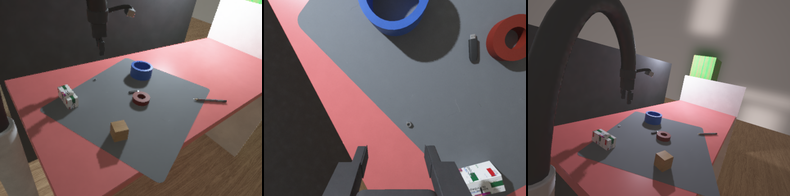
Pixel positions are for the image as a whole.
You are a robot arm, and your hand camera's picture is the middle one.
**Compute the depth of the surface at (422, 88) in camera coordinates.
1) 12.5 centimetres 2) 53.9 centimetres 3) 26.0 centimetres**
3

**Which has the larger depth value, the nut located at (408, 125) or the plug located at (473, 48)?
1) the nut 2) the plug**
1

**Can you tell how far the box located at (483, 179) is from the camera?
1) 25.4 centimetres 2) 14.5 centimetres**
1

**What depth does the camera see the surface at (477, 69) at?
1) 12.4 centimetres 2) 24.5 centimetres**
2

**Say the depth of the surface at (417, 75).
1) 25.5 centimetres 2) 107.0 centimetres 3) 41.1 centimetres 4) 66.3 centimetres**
1

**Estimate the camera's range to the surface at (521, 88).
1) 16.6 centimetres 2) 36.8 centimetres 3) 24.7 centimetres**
3

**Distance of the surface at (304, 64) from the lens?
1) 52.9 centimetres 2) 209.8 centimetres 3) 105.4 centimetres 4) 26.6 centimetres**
4

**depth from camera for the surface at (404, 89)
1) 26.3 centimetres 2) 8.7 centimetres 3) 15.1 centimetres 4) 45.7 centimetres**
1

